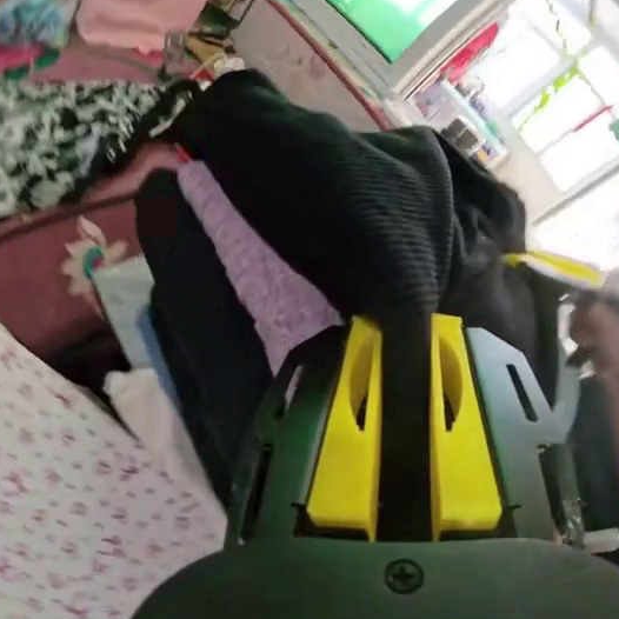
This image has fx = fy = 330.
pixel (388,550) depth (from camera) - 1.9 in
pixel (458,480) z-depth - 2.4 in
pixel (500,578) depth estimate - 1.4 in
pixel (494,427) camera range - 2.7 in
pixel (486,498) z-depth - 2.2 in
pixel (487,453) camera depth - 2.5 in
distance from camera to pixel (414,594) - 1.5 in
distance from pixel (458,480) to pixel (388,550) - 0.9 in
